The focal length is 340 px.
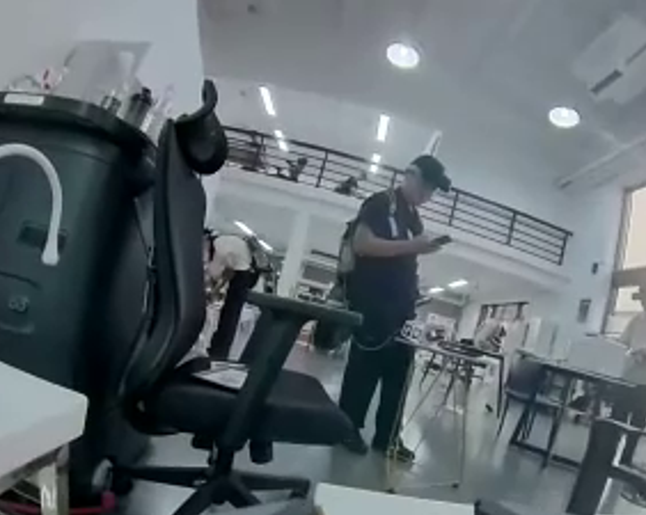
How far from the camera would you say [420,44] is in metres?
5.355

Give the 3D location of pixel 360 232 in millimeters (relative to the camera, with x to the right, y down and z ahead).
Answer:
(190, -132, 1797)

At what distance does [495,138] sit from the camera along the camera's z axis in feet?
19.784

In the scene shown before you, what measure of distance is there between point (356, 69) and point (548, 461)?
6.671m

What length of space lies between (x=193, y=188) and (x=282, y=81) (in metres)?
6.839

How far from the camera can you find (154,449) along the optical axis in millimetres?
1223

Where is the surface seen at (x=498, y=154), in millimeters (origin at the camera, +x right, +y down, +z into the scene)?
(3295, -2146, 6268)

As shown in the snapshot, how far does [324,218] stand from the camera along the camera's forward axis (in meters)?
6.162

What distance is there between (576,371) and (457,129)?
5568mm

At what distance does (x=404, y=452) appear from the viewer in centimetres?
162.1

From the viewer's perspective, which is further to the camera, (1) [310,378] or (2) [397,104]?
(2) [397,104]

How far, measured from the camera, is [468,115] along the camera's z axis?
5.933m

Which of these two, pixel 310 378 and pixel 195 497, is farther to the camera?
pixel 310 378

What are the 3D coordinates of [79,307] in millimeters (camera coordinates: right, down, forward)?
(-587, 93, 771)

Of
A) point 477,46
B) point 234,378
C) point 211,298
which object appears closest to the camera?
point 234,378

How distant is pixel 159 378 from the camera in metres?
0.684

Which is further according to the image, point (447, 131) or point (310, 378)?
point (447, 131)

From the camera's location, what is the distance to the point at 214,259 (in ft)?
10.698

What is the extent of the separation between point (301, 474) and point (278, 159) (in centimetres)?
635.6

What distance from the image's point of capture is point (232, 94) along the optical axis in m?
7.608

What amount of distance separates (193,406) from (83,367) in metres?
0.334

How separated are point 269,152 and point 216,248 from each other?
4.181 metres

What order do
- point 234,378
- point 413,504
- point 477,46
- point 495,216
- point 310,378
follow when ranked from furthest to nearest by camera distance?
point 495,216 → point 477,46 → point 310,378 → point 234,378 → point 413,504
